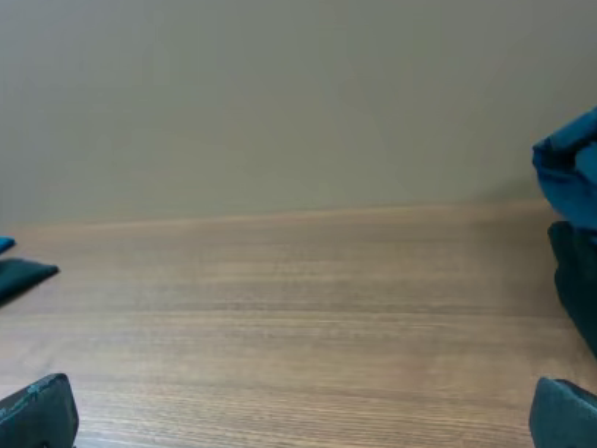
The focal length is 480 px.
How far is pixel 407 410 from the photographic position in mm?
321

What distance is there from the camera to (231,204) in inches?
27.23

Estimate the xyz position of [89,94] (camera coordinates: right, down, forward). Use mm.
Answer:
(-289, -180, 668)

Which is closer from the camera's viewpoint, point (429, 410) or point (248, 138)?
point (429, 410)

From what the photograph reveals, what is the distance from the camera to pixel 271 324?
439 mm

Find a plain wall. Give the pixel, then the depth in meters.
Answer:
[288,82], 0.586 meters

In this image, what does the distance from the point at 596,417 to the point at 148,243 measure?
0.642 meters

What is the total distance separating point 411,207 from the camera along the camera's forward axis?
611 millimetres

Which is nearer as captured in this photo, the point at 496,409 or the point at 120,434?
the point at 496,409

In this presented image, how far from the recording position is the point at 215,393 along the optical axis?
0.373 meters

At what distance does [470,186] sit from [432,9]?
0.214 metres

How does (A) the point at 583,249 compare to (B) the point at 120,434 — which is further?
(A) the point at 583,249

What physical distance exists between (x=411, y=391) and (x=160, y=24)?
516mm

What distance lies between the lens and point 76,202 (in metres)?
0.766

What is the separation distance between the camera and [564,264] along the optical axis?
41.2 cm

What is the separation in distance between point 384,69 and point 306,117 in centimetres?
11.3

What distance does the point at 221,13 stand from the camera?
56.9 centimetres

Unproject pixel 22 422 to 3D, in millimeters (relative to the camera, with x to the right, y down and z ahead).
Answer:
(-44, 32, 77)
